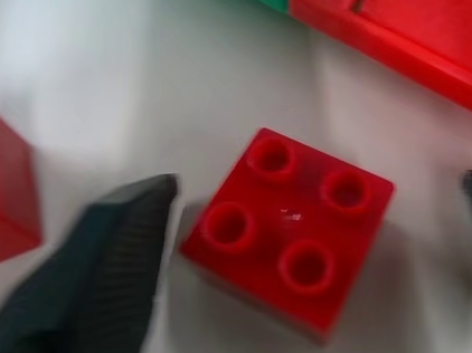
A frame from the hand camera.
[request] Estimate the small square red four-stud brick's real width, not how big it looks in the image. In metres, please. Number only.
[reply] 0.032
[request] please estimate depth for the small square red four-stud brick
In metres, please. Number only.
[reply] 0.085
